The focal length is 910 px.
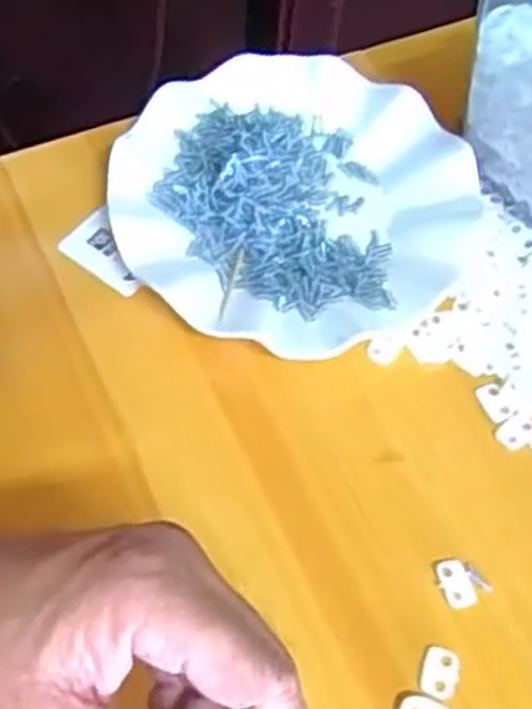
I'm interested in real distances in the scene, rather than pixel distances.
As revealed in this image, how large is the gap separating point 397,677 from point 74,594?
0.17 meters

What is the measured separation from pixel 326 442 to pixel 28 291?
166 mm

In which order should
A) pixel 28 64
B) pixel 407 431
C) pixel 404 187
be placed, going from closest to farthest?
1. pixel 407 431
2. pixel 404 187
3. pixel 28 64

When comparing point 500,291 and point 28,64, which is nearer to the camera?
point 500,291

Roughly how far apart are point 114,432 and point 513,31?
26.2 centimetres

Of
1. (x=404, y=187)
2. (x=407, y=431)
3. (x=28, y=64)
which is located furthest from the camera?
(x=28, y=64)

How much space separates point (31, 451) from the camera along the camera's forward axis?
399 millimetres

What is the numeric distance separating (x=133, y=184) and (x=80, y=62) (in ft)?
1.64

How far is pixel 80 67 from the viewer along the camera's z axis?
2.949 ft

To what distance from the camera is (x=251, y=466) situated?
41.6 centimetres

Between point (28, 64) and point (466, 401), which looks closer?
point (466, 401)

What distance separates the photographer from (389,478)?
0.41m

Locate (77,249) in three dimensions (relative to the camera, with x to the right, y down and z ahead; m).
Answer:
(-0.097, -0.054, 0.459)

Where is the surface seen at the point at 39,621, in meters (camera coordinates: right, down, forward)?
(-0.064, 0.075, 0.251)

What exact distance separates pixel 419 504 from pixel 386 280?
4.36 inches

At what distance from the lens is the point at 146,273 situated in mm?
428

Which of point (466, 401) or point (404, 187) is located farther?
point (404, 187)

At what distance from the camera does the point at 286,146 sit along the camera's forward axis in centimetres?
48.9

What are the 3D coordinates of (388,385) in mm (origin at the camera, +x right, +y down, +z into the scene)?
(57, 15, 435)

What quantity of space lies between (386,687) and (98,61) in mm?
716

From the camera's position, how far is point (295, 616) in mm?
389

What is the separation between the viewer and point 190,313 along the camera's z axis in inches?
16.55

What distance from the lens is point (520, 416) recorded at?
42.5cm
